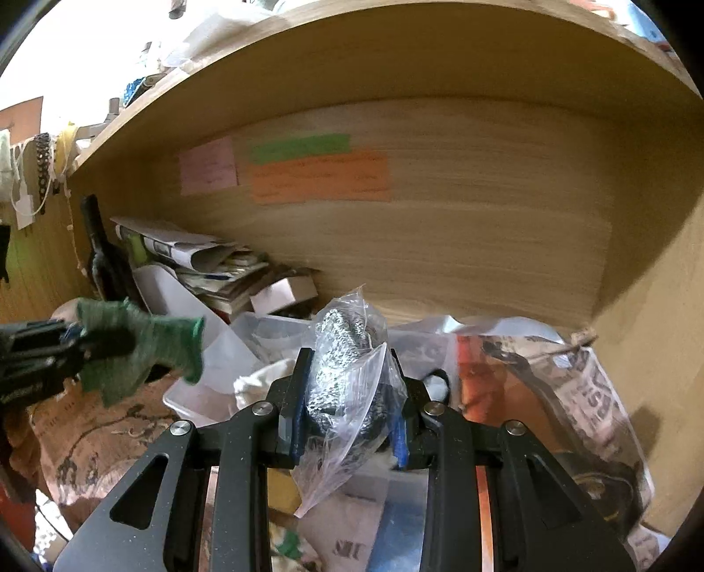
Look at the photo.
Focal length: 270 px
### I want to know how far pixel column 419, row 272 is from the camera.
13.9 inches

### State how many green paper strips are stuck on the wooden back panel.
There is one green paper strip on the back panel.

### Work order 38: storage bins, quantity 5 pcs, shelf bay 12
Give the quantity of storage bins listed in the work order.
5 pcs

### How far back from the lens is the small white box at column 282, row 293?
14.0 inches

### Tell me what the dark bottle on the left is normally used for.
It is normally used for holding a drink such as wine.

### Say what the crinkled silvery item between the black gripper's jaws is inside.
A clear plastic bag.

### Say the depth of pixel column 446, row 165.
11.0 inches

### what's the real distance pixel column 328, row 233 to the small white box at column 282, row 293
4.1 inches

